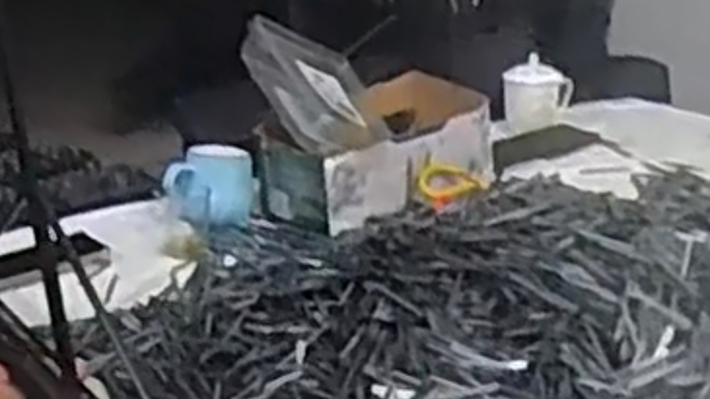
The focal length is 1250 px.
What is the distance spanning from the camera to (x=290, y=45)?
1.477m

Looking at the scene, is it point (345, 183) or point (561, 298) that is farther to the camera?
point (345, 183)

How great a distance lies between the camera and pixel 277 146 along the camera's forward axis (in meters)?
1.492

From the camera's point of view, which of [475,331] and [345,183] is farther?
[345,183]

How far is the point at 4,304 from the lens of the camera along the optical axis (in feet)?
4.034

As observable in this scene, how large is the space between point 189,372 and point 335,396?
6.13 inches

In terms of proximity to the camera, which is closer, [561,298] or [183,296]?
[561,298]

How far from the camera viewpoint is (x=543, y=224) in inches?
44.35

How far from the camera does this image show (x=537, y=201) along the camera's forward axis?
116.9 centimetres

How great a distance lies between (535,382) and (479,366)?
0.048 meters

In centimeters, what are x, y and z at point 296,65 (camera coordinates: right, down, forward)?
(-6.8, -15.6, 144.6)

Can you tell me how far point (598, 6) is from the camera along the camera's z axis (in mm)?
2837

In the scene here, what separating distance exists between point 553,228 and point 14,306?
21.21 inches

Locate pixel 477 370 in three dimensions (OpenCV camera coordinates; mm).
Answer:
(99, 139, 1020)

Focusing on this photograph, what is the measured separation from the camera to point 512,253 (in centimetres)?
110.9

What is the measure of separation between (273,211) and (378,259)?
36.6 cm

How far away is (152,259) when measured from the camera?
138.2cm

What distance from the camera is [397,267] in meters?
1.150

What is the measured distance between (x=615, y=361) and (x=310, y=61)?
2.117 feet

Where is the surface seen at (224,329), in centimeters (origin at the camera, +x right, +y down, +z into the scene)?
(-12.3, 12.3, 116.9)

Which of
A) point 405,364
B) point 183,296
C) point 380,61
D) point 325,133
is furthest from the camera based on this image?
point 380,61

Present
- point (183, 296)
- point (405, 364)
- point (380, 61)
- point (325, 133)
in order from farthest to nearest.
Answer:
point (380, 61) → point (325, 133) → point (183, 296) → point (405, 364)

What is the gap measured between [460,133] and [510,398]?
0.560 meters
